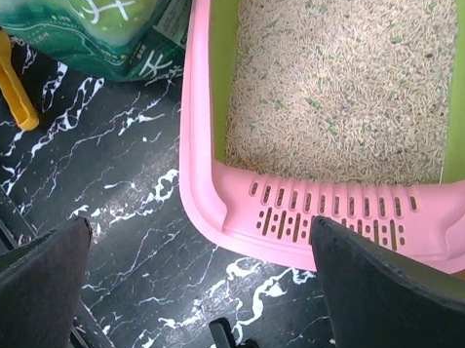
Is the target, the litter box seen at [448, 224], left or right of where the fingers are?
right
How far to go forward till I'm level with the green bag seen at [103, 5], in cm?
19.6 centimetres
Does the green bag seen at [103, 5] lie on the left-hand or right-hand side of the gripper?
left
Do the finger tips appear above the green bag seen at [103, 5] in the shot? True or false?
false
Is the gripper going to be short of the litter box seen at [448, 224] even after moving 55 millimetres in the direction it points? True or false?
true
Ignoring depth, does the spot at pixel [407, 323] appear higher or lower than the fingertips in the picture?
lower
